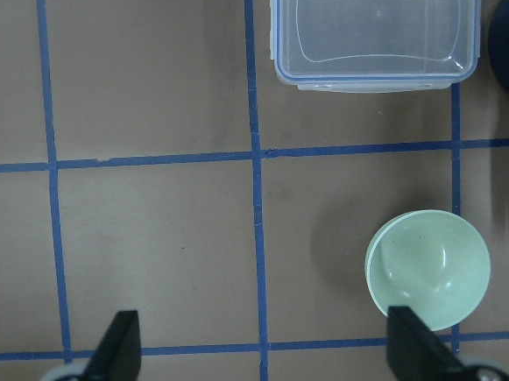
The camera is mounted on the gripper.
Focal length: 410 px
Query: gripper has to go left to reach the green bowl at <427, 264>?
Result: Nope
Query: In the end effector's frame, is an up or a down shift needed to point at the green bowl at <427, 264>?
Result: down
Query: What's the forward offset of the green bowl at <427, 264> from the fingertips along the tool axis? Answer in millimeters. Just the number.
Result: 322
